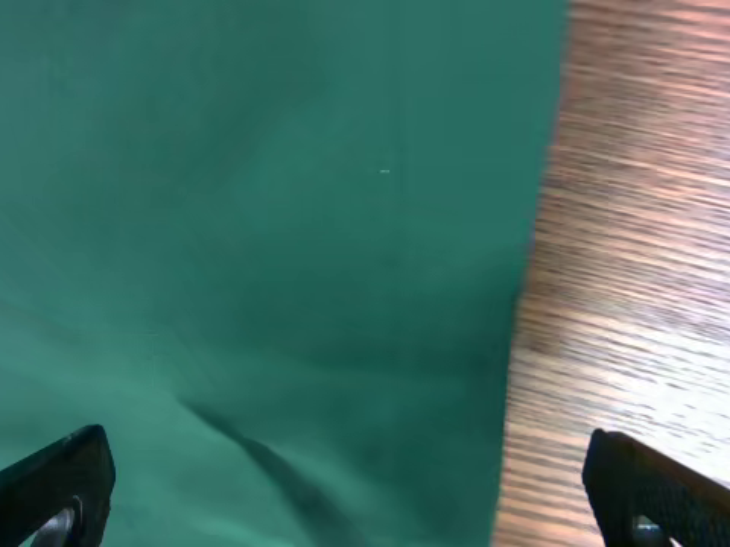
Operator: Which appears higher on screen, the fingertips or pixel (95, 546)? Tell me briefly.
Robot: The fingertips are higher in the 2D image.
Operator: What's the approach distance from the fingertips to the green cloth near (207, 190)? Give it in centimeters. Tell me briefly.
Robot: 4.1 cm forward.
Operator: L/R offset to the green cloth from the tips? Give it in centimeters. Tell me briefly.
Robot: About 3.6 cm left, I think.
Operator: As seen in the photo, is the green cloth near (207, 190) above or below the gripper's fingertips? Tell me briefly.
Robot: The green cloth near (207, 190) appears above the gripper's fingertips in the photo.
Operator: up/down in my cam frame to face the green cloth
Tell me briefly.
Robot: Up, in the camera frame.
